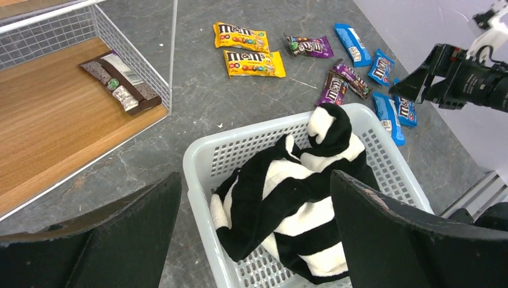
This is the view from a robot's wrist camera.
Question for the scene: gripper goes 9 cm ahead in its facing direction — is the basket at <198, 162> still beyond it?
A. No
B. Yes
B.
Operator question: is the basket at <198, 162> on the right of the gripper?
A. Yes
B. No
B.
